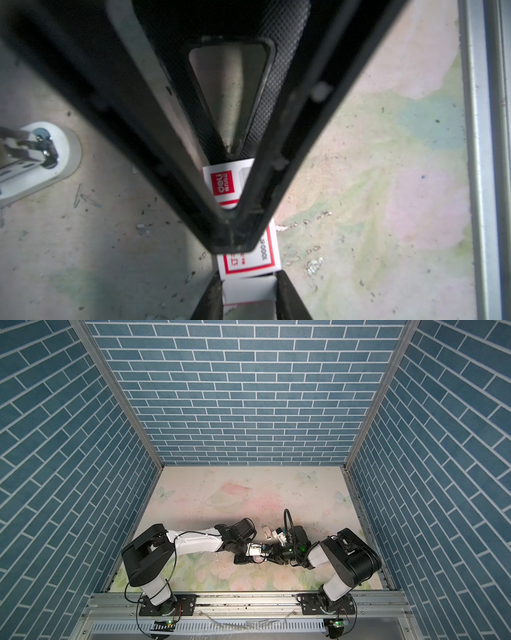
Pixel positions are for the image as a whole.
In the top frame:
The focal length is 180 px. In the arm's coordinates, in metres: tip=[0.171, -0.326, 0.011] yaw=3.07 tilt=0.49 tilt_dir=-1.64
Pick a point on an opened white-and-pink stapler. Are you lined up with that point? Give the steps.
Opened white-and-pink stapler: pixel (36, 157)
Going straight down, the gripper lands at: (247, 278)
Gap right in the image ≈ -0.102 m
Gap up in the image ≈ 0.059 m
Image right, in the arm's axes = (cos(yaw), sin(yaw)) = (cos(3.07), sin(3.07)) = (-0.997, 0.072)
Image up, in the arm's axes = (-sin(yaw), cos(yaw)) = (-0.072, -0.997)
Move = gap right × image right + gap up × image up = -0.102 × (-0.997, 0.072) + 0.059 × (-0.072, -0.997) = (0.097, -0.066) m
Target = tip + move = (0.171, -0.326) + (0.097, -0.066) = (0.268, -0.392) m
Distance to move = √(0.097² + (-0.066)²) = 0.117 m
Lined up (within 0.02 m)? 0.117 ≥ 0.02, so no
